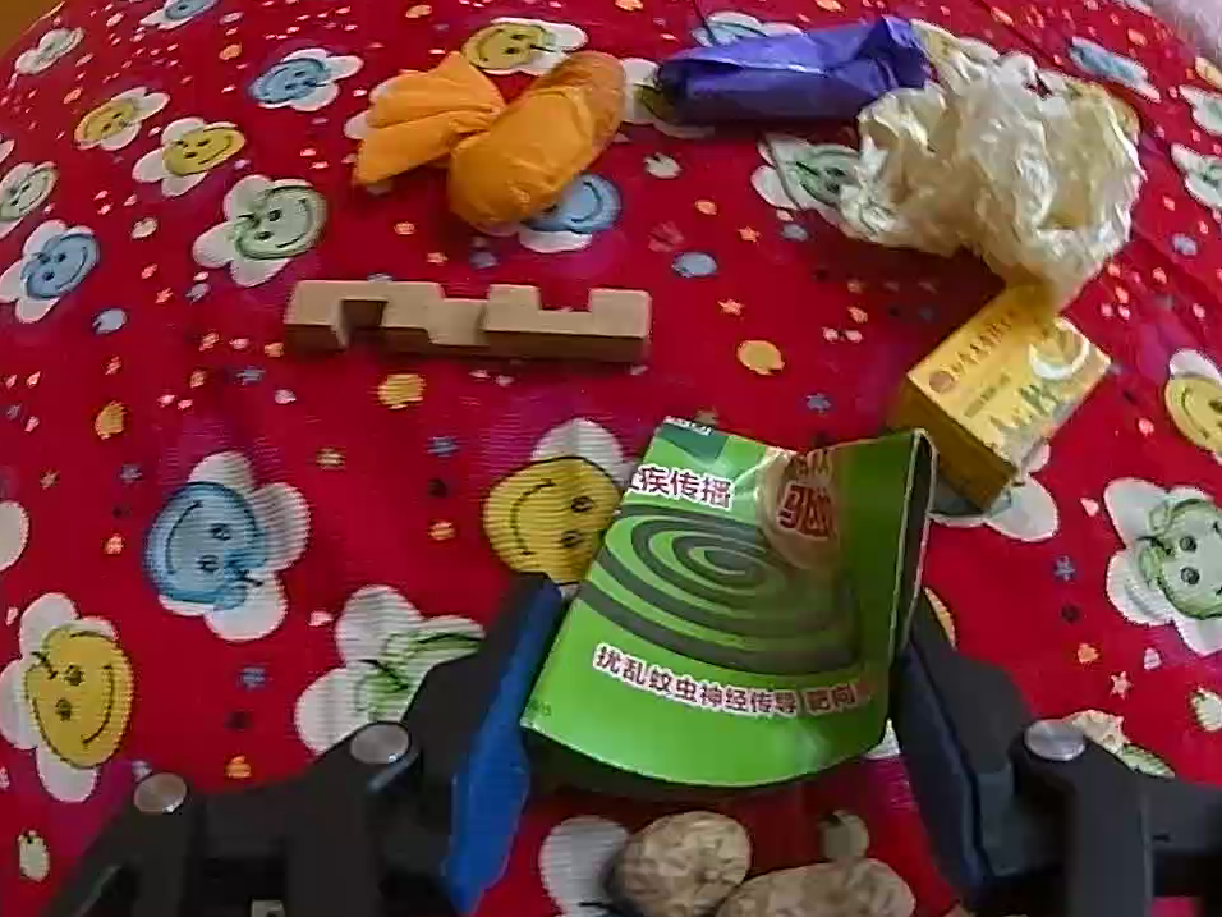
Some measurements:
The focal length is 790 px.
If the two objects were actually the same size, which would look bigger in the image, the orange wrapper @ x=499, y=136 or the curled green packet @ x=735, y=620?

the curled green packet

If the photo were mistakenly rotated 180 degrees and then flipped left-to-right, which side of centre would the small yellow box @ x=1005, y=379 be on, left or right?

right

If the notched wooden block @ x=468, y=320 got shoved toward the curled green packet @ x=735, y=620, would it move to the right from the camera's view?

yes

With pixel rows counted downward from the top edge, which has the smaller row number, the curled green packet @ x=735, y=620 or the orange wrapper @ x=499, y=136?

the orange wrapper

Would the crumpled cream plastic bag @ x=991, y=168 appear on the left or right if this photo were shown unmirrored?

right

